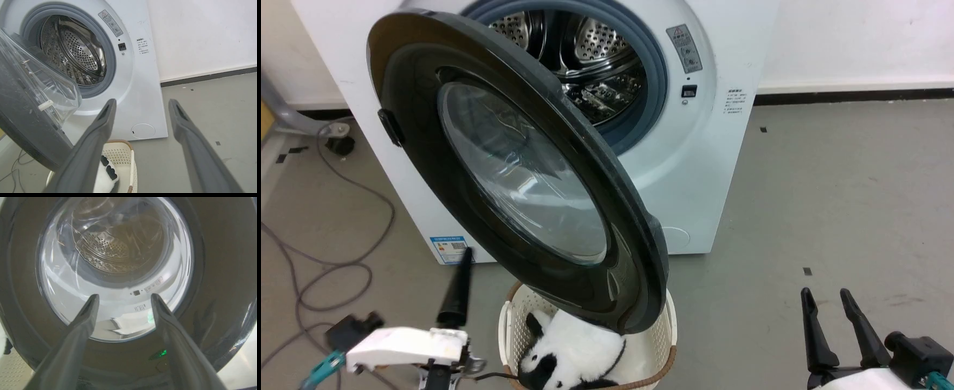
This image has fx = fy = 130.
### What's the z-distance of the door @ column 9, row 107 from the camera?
The door @ column 9, row 107 has a depth from the camera of 0.166 m.

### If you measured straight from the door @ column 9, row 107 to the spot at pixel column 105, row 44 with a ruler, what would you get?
The estimated distance from the spot at pixel column 105, row 44 to the door @ column 9, row 107 is 0.326 m.

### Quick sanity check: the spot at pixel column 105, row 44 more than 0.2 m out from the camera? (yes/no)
yes

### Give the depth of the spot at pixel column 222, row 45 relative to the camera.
The camera sees the spot at pixel column 222, row 45 at a depth of 0.804 m.

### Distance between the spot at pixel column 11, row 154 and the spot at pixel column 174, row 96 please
The segment joining the spot at pixel column 11, row 154 and the spot at pixel column 174, row 96 has a length of 1.185 m.

